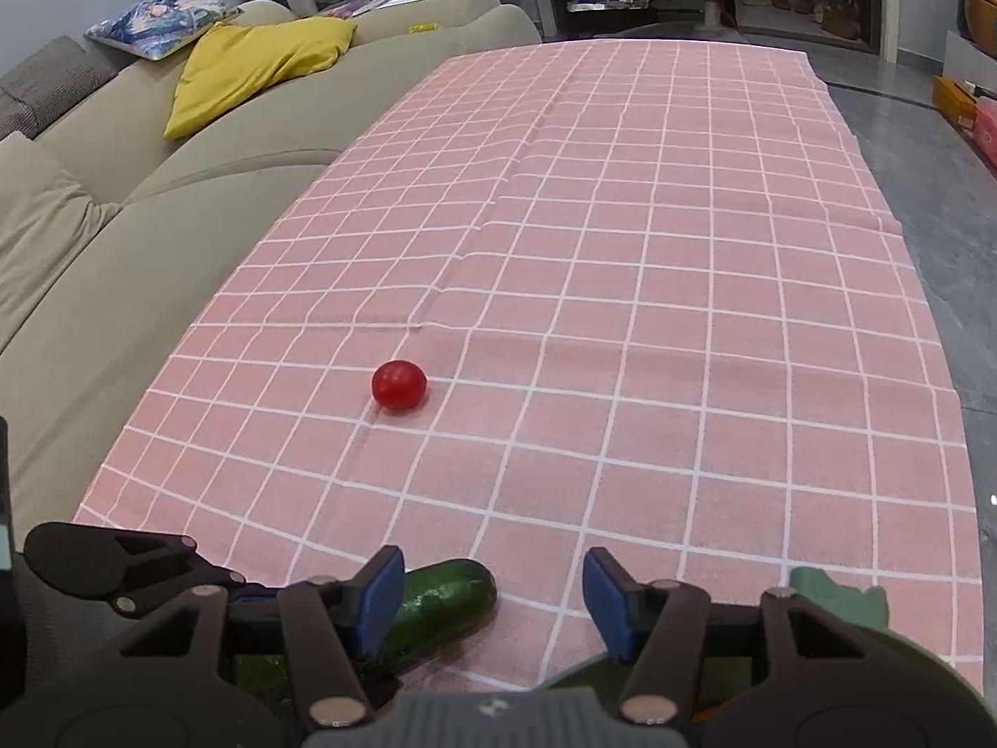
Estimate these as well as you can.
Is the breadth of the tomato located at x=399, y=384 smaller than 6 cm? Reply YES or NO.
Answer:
YES
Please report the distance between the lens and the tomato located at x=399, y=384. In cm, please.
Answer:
29.1 cm
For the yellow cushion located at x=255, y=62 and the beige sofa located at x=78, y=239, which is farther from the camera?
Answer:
The yellow cushion
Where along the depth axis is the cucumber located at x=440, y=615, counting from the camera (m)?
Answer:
0.201 m
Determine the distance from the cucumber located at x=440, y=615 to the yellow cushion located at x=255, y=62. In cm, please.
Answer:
127.1 cm
